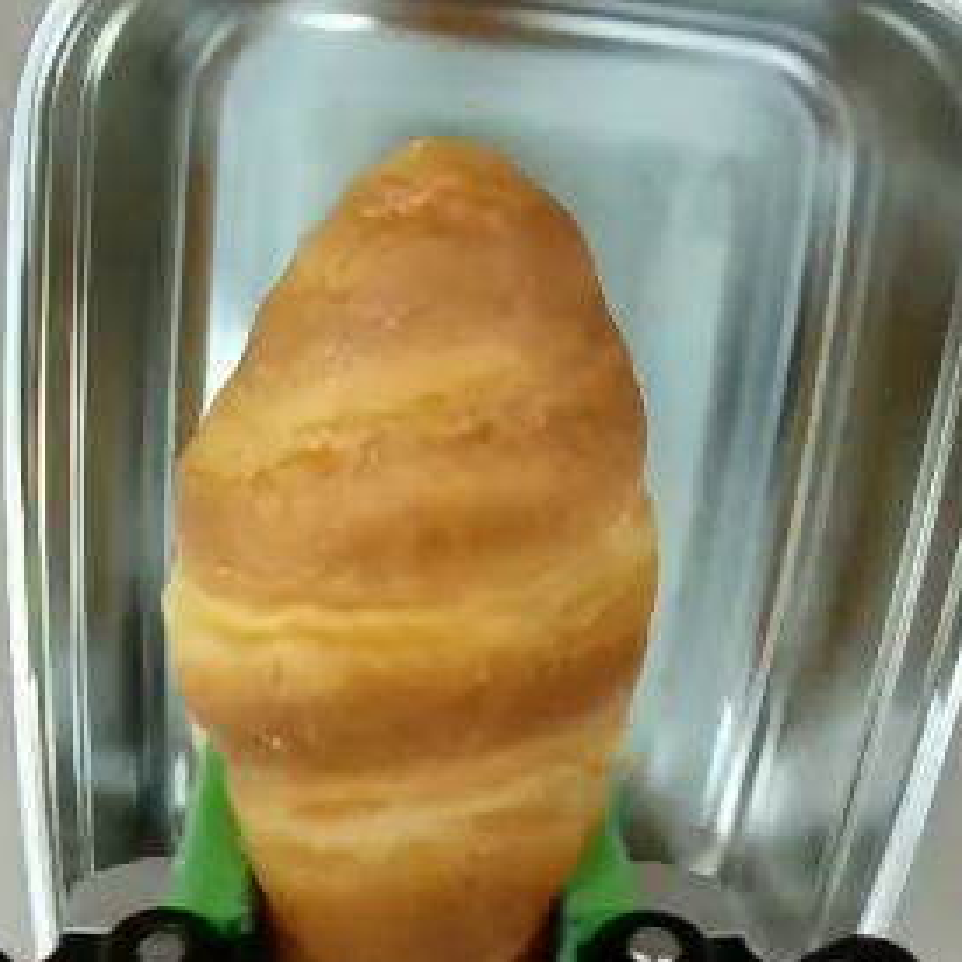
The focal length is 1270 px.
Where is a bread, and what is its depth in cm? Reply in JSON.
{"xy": [414, 582], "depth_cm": 10.8}
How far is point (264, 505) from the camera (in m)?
0.110
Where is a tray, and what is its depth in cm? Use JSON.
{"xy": [795, 145], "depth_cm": 18.9}
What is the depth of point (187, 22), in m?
0.177
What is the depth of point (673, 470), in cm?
20.7
